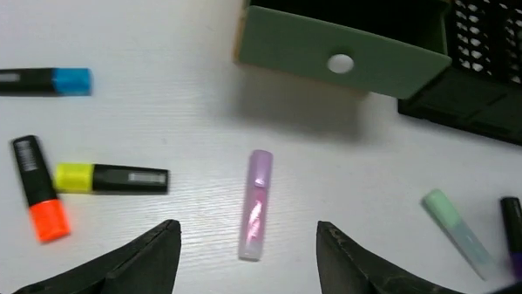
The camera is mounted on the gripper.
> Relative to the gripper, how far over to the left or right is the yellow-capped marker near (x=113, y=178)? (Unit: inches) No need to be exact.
5 to the left
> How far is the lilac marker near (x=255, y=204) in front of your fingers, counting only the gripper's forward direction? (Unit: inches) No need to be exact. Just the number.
5
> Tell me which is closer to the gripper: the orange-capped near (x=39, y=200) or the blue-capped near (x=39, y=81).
orange-capped
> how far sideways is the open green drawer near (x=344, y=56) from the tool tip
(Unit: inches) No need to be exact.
3 to the right
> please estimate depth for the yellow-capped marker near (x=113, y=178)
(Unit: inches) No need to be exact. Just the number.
13
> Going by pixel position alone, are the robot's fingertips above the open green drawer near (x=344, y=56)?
no
